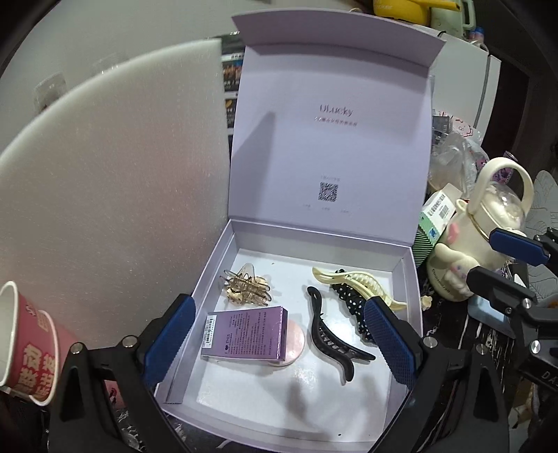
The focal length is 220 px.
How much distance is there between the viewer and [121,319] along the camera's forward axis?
0.17 meters

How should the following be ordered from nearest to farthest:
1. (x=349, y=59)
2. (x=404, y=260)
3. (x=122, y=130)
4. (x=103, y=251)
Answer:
(x=122, y=130), (x=103, y=251), (x=349, y=59), (x=404, y=260)

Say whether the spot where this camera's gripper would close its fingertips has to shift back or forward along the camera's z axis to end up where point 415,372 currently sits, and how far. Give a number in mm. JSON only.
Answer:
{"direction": "back", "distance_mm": 77}

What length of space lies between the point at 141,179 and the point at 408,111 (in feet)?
0.87

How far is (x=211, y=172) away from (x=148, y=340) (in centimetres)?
17.1

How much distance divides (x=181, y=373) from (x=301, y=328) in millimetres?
130

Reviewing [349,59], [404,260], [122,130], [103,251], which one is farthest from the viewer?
[404,260]

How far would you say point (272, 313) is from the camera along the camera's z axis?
7.30 inches

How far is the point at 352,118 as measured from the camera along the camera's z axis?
0.19m

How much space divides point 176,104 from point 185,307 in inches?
5.68

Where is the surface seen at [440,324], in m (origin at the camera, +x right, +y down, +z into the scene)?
(0.213, 0.117, 0.203)

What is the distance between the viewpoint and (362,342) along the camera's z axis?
20.3 centimetres

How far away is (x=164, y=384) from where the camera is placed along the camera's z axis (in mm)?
135

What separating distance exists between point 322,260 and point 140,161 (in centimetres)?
23.0

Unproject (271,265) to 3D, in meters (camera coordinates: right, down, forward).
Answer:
(-0.008, 0.038, 0.273)

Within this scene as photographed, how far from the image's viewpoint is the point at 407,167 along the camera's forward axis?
0.19m

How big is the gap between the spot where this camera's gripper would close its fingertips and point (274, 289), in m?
0.12

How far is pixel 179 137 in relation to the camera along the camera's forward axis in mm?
147

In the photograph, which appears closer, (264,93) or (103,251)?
(103,251)

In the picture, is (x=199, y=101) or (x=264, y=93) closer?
(x=199, y=101)

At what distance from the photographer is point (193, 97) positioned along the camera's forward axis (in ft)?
0.45

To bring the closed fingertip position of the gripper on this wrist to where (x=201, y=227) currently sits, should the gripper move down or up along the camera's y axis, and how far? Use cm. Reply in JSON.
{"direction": "up", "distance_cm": 4.4}

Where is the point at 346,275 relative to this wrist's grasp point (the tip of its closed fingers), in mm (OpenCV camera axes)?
(73, 6, 84)

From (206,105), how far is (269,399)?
28.1 cm

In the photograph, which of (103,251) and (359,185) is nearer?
(103,251)

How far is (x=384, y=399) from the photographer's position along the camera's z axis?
0.15m

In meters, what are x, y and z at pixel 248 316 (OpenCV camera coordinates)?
(-0.028, 0.076, 0.192)
